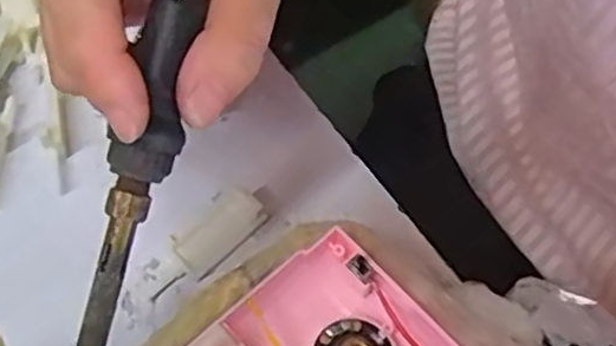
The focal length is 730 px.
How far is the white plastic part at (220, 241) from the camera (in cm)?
31.0
